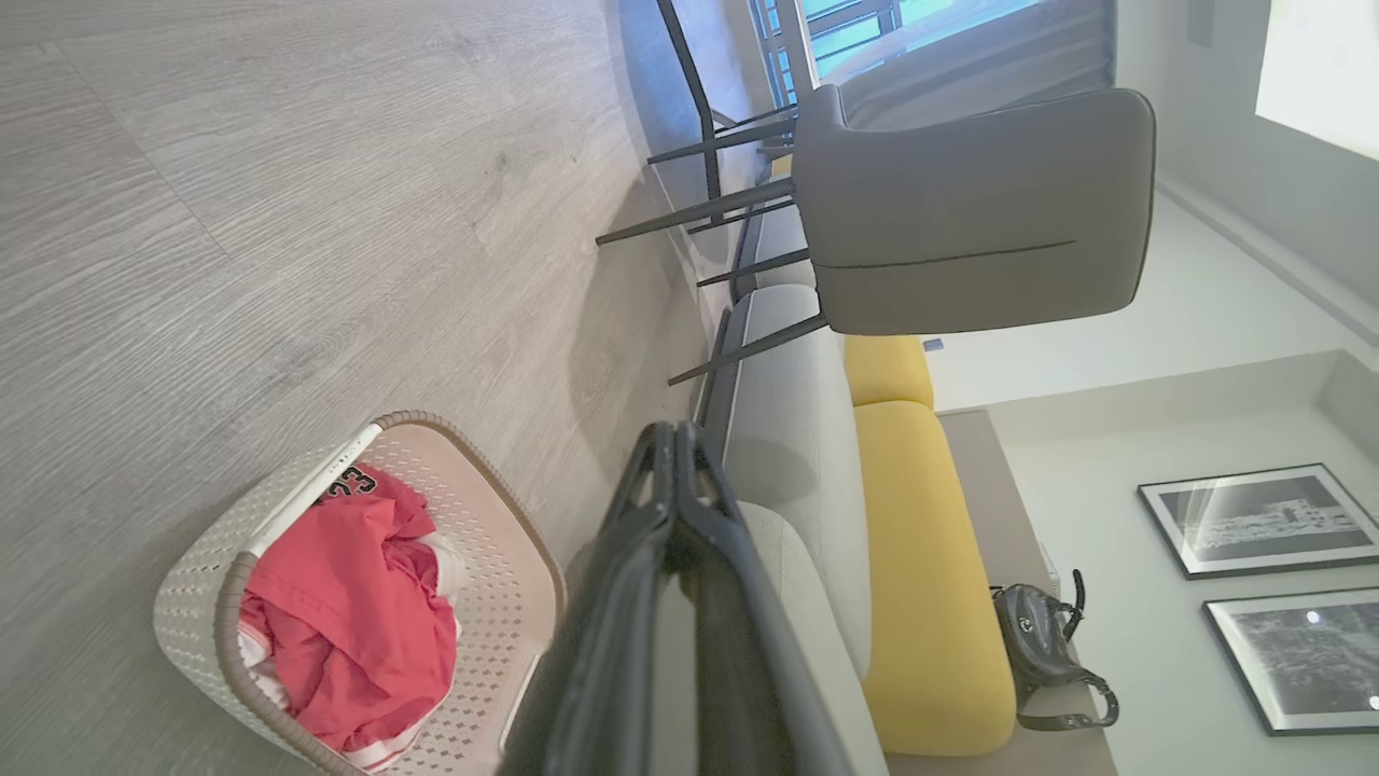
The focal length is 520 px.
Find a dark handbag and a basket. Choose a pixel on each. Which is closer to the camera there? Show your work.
Dark handbag: pixel (1041, 641), depth ~ 152.1 cm
Basket: pixel (193, 605), depth ~ 30.5 cm
Depths: 30.5 < 152.1
Answer: basket
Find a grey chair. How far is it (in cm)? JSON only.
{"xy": [969, 205], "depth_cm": 86.4}
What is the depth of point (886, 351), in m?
2.413
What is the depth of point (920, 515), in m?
1.762
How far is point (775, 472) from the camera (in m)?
1.168
